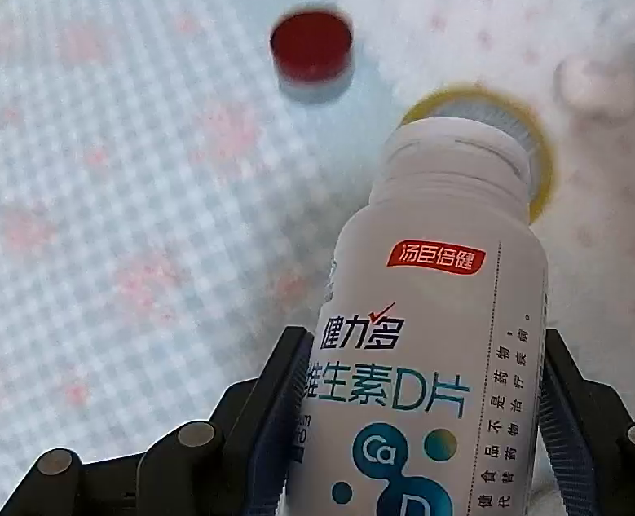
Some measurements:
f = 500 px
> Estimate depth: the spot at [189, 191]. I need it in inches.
About 13.7 inches.
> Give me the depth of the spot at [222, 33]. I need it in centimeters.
About 37.1 centimeters.
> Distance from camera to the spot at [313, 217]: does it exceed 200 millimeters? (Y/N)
Y.
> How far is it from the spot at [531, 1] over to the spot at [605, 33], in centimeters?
About 7.0 centimeters.
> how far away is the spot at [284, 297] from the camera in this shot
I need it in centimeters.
About 32.7 centimeters.
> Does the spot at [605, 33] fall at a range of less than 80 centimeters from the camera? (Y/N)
Y.
